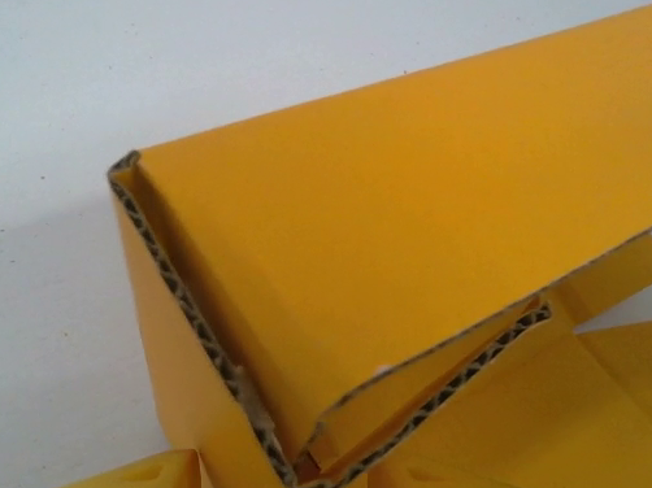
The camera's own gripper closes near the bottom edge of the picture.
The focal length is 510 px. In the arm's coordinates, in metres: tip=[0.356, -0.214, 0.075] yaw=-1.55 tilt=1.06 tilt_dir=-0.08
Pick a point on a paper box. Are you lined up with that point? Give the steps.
Paper box: pixel (348, 260)
Going straight down, the gripper lands at: (275, 475)
Error right in the image ≈ 0.002 m
Error up in the image ≈ 0.015 m
Image right, in the arm's axes = (cos(yaw), sin(yaw)) = (cos(-1.55), sin(-1.55)) = (0.021, -1.000)
Image up, in the arm's axes = (-sin(yaw), cos(yaw)) = (1.000, 0.021)
Move = error right × image right + error up × image up = 0.002 × (0.021, -1.000) + 0.015 × (1.000, 0.021) = (0.015, -0.002) m
Target = tip + move = (0.356, -0.214) + (0.015, -0.002) = (0.371, -0.216) m
Distance to move = √(0.015² + (-0.002)²) = 0.015 m
Lined up (within 0.02 m)? 0.015 < 0.02, so yes
